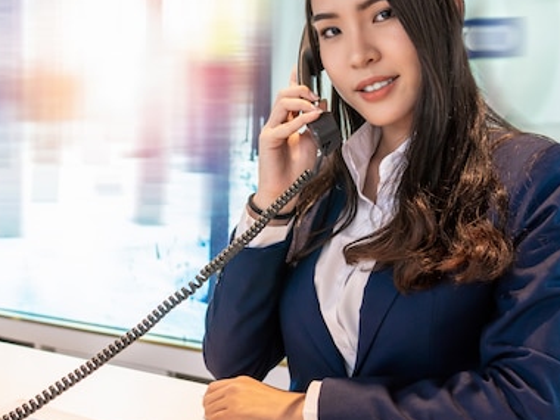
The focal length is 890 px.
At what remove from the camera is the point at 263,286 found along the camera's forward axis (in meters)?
1.54

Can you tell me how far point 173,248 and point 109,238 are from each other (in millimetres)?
441

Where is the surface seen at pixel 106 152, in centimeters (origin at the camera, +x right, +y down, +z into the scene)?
(-79, -26, 409)

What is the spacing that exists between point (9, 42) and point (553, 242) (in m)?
4.00

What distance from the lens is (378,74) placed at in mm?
1465

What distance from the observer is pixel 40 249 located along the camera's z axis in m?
4.48

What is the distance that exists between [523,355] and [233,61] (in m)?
2.54

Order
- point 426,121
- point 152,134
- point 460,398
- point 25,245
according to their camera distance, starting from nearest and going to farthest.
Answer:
point 460,398 → point 426,121 → point 152,134 → point 25,245

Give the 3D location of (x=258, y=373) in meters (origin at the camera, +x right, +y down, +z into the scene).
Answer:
(-0.04, 0.29, 1.62)

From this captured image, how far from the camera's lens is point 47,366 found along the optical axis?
6.03 feet

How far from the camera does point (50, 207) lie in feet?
14.5

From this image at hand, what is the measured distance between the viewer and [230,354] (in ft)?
5.20

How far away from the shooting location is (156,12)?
3.86 m

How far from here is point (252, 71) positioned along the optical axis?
11.5 ft

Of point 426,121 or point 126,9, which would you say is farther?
point 126,9

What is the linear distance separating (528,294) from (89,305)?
3.20 meters

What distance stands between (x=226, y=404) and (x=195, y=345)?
7.84ft

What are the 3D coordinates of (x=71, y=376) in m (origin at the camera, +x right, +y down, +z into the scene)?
(-0.31, 0.25, 1.36)

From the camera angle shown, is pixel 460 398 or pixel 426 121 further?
pixel 426 121

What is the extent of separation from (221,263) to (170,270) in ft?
7.70

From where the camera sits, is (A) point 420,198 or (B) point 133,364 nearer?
(A) point 420,198

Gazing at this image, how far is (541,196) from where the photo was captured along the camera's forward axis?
1304 mm

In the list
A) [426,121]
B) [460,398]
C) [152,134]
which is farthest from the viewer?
[152,134]
